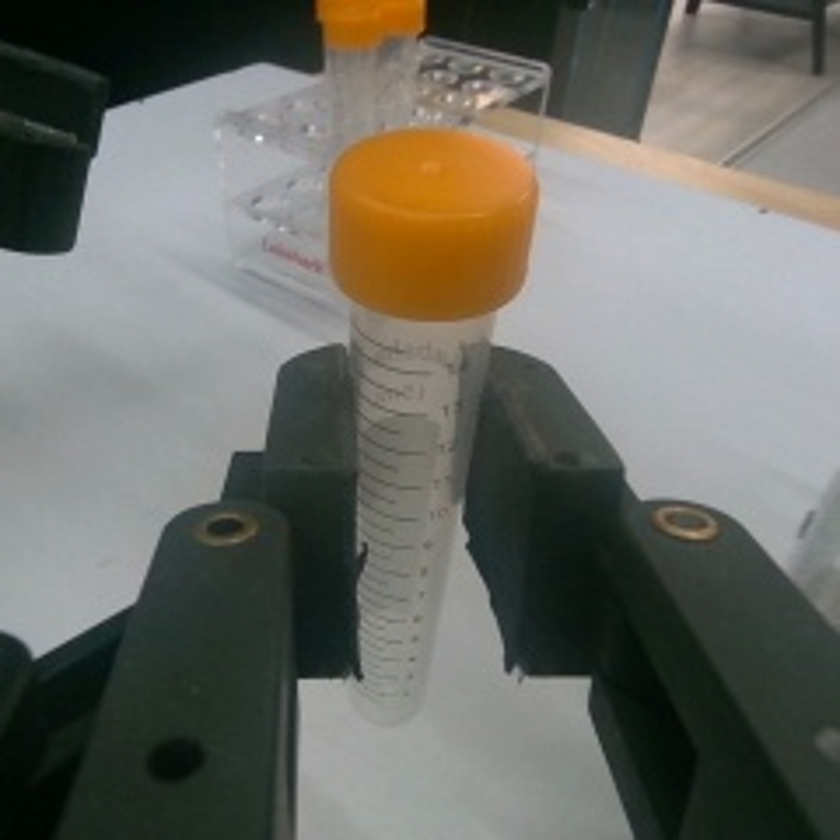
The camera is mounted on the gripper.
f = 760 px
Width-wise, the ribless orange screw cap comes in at 0.017 m.
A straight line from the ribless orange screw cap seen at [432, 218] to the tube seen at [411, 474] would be 0.032 m long.
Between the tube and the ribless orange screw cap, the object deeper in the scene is the tube.
